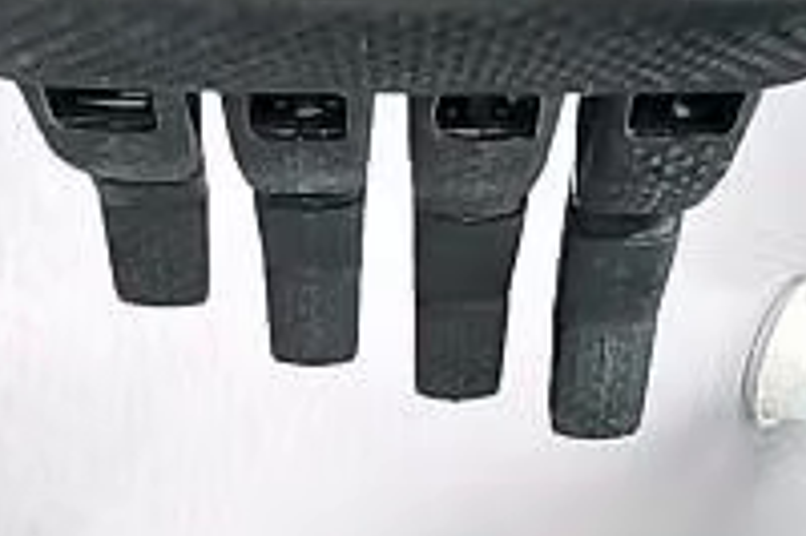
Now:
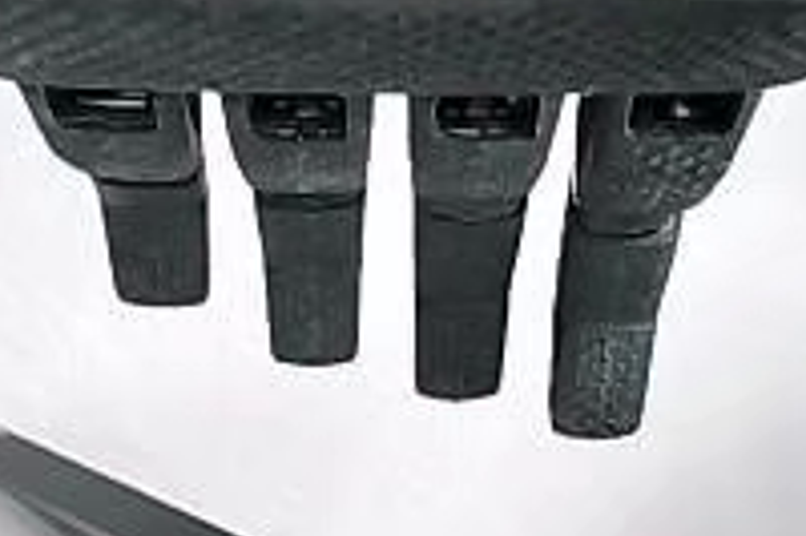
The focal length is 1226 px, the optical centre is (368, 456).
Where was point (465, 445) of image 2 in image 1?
[239, 458]
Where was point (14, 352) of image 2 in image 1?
out of view
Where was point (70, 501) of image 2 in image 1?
out of view
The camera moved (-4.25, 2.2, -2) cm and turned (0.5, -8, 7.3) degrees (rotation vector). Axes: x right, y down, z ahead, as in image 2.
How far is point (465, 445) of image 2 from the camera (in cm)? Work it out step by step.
Same point in image 1: (239, 458)
Lens distortion: small
Corrected for the turn = (239, 458) rotated by (-0.5, 8, -7.3) degrees = (412, 474)
Disparity in x = 412 − 465 = -53 px
Pixels from centre = 412 − 368 = 44 px
Depth = (focal length × move right − pixels from centre × move ahead) ÷ disparity = (1226 × (-4.25) − 44 × (-2)) ÷ (-53) = (-5210.5 − (-88)) ÷ (-53) = -5122.5 ÷ (-53) = 96.7 cm
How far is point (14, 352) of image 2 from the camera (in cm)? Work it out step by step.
Same point in image 1: out of view, so can't triangulate
Depth ≈ 67.8 cm
